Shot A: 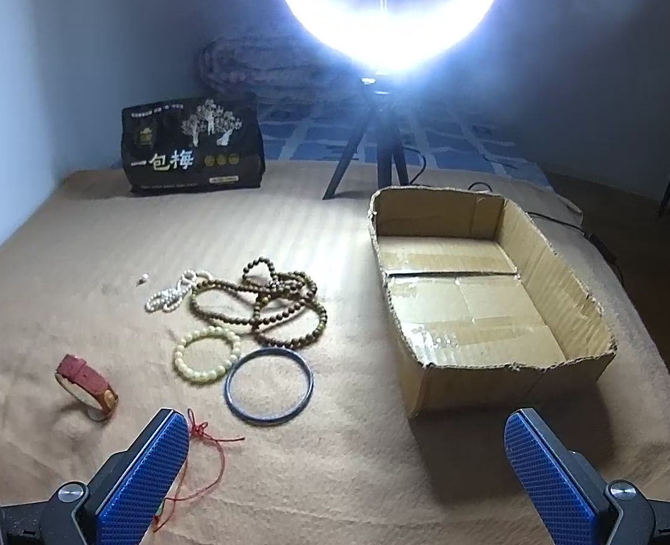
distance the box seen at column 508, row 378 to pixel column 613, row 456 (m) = 0.133
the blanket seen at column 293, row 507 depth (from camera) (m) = 0.202
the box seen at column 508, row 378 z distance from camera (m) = 0.214
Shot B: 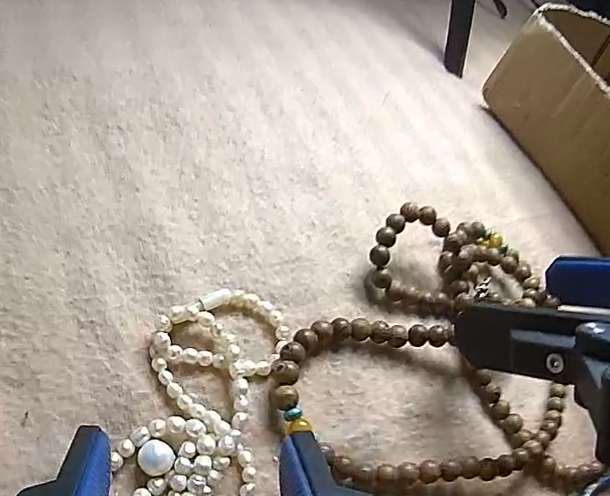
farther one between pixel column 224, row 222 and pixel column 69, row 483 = pixel column 224, row 222
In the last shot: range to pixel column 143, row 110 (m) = 0.188
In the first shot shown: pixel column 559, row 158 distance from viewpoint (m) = 1.535
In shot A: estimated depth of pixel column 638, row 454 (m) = 0.205
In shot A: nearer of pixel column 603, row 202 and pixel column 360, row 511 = pixel column 360, row 511
